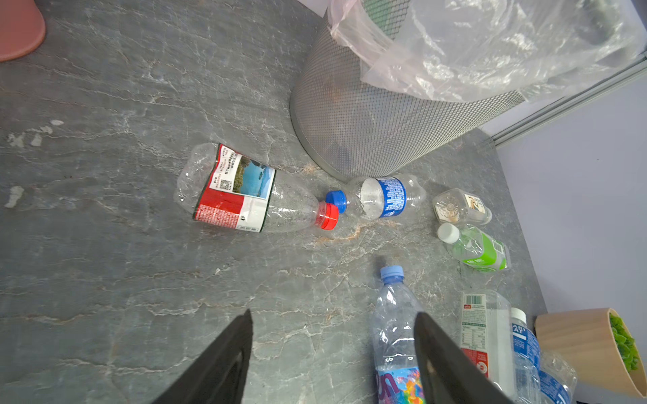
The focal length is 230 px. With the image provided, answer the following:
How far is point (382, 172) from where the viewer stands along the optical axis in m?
0.34

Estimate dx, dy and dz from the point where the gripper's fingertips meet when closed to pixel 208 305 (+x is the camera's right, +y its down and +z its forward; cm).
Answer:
(-11.5, 4.6, 12.6)

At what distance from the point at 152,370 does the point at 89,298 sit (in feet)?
0.24

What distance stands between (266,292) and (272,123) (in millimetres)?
214

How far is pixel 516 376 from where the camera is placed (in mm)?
341

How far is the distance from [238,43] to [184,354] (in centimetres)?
38.2

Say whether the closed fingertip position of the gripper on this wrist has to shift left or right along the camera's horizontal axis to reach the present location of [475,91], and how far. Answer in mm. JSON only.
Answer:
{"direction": "right", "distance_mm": 113}

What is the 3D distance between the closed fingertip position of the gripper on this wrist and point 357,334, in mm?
228

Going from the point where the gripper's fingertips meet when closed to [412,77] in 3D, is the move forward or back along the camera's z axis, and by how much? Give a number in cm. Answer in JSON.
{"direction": "forward", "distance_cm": 8.5}

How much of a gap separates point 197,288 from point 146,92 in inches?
8.39

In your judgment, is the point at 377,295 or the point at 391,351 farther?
the point at 377,295

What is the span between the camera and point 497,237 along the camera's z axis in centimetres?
57.2

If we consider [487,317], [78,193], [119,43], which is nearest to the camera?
[78,193]

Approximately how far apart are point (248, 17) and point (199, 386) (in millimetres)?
471

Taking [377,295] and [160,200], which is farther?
[377,295]

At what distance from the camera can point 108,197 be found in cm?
20.9

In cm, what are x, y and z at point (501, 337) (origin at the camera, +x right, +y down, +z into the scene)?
(25.9, 19.4, 33.9)

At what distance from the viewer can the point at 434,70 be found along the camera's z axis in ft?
0.56

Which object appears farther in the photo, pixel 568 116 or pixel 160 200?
pixel 568 116

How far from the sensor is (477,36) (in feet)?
0.49

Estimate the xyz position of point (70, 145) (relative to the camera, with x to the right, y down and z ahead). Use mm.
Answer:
(-235, -46, 208)

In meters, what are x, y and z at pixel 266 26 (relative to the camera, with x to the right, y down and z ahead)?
(-0.106, -0.280, 0.396)

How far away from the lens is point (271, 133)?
32.5cm

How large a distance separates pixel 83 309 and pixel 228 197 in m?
0.13

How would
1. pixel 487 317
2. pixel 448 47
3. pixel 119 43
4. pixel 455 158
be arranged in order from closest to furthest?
pixel 448 47, pixel 119 43, pixel 487 317, pixel 455 158

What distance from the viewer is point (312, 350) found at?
0.836 ft

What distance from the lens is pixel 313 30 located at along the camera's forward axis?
1.517 ft
